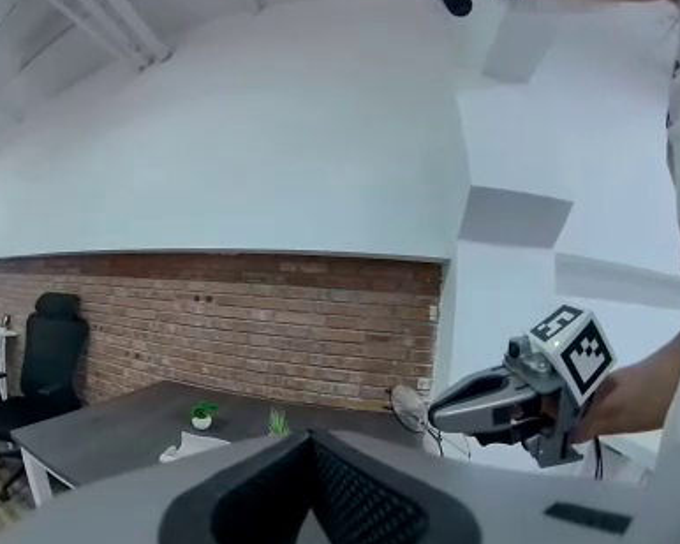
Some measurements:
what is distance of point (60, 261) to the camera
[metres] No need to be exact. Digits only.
1.34
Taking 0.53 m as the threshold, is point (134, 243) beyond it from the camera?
Yep
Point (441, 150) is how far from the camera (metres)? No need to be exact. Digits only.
1.08
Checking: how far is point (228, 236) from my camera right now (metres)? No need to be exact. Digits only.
1.08
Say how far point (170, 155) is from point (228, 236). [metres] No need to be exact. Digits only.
0.62
